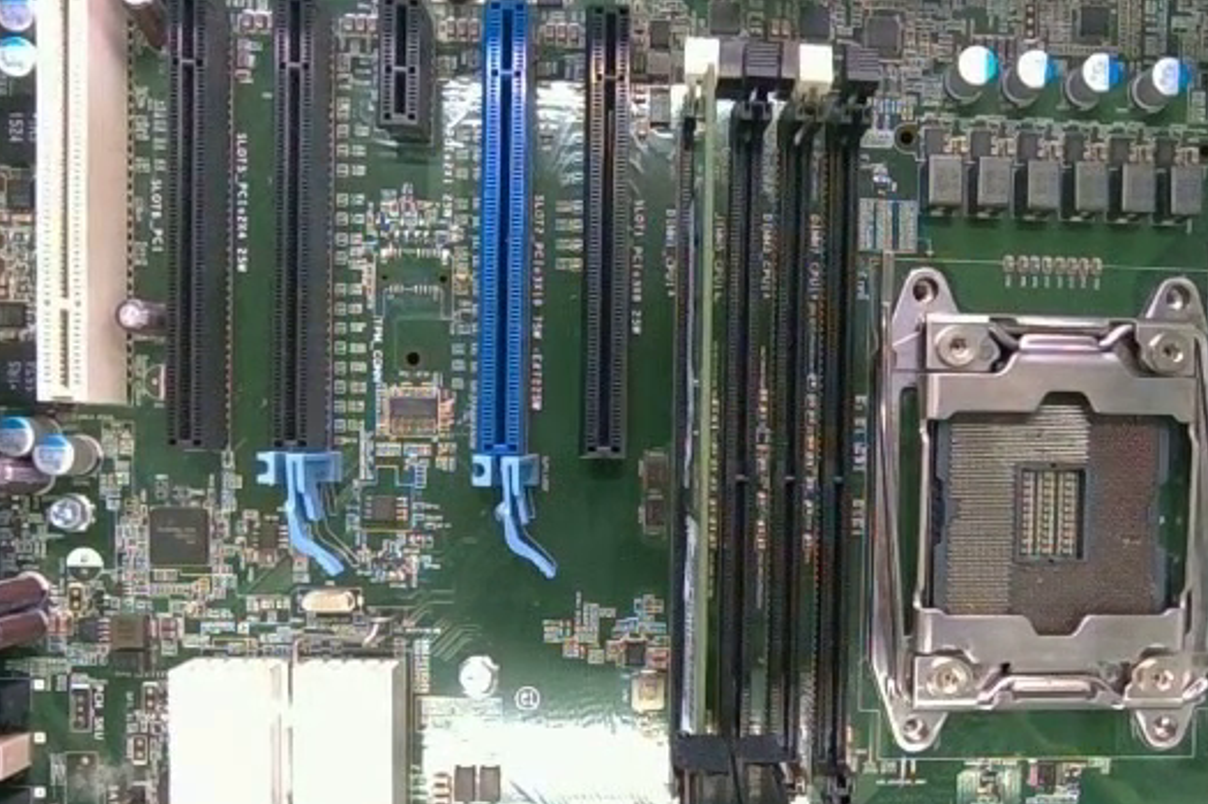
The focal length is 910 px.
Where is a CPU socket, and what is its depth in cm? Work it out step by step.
Location: (1054, 560)
Edge pixels: (1058, 319), (1058, 708)
Size in the image = 708 - 319 = 389 px
Actual size ≈ 8.3 cm
Distance = focal length · actual size / size in the image = 910 · 8.3 / 389 = 19.4 cm
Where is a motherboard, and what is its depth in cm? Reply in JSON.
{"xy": [538, 353], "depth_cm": 19.0}
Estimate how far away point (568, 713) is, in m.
0.19
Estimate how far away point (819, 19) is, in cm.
19.1
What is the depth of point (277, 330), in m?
0.18
